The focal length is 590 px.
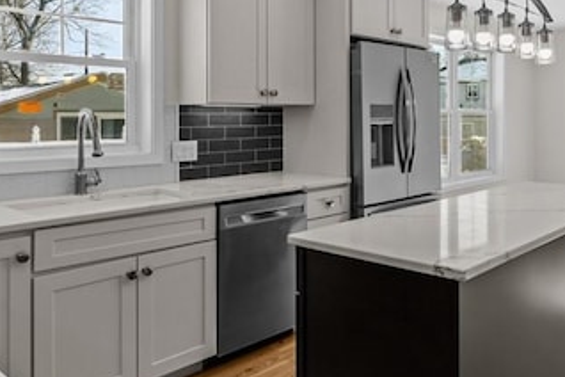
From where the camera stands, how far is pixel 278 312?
3379 millimetres

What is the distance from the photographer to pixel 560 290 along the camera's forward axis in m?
2.13

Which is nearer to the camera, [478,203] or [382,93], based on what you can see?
[478,203]

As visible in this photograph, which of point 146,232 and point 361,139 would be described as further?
point 361,139

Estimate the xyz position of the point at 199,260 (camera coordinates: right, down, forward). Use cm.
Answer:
(-39, 34, 301)

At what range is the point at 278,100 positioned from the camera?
3724mm

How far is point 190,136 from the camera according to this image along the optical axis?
3.70 metres

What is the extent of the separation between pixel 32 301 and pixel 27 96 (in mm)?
1146

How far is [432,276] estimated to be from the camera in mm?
1664

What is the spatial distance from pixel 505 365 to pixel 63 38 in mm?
2691

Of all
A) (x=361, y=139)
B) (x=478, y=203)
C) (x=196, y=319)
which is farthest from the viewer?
(x=361, y=139)

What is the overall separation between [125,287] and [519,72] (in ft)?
18.0

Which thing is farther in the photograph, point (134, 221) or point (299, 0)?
point (299, 0)

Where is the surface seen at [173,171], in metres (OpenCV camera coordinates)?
(-0.63, -0.11, 3.64)

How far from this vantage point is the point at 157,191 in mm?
3340

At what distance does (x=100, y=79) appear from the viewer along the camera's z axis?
134 inches

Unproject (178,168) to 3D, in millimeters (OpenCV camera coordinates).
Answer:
(-609, -136, 3666)

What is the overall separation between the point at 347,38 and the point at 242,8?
2.30 ft

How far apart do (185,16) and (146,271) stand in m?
1.52

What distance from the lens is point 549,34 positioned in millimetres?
2497

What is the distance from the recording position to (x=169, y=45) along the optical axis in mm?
3501

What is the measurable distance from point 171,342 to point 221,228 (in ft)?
1.86

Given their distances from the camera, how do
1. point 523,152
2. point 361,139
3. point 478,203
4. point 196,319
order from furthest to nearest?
point 523,152 → point 361,139 → point 196,319 → point 478,203
